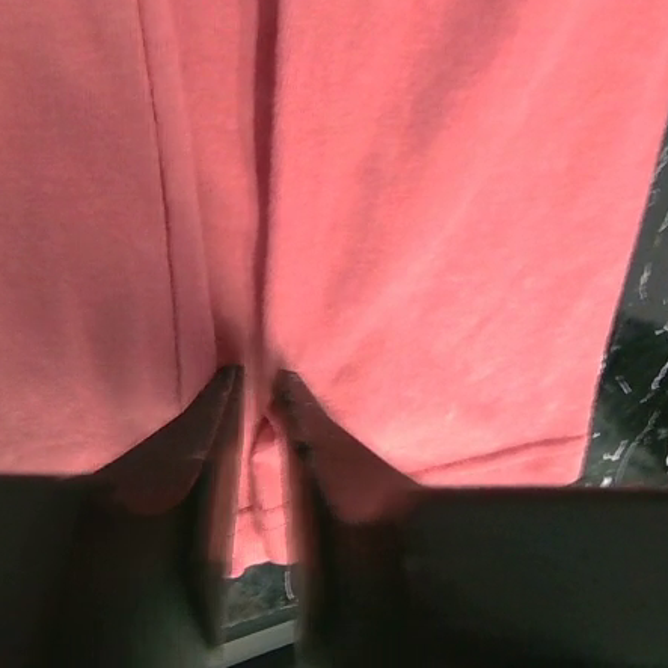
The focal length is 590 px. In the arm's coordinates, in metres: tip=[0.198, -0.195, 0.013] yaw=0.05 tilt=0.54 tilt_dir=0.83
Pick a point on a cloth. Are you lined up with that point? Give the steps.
Cloth: at (89, 177)
Going straight down, the gripper lands at: (256, 386)
Gap right in the image ≈ -0.034 m
Gap up in the image ≈ 0.058 m
Image right, in the arm's axes = (cos(yaw), sin(yaw)) = (cos(0.05), sin(0.05)) = (0.999, 0.050)
Image up, in the arm's axes = (-sin(yaw), cos(yaw)) = (-0.050, 0.999)
Move = gap right × image right + gap up × image up = -0.034 × (0.999, 0.050) + 0.058 × (-0.050, 0.999) = (-0.037, 0.056) m
Target = tip + move = (0.198, -0.195) + (-0.037, 0.056) = (0.161, -0.139) m
Length of the move = √((-0.037)² + 0.056²) = 0.067 m
Lined up (within 0.02 m)? 0.067 ≥ 0.02, so no
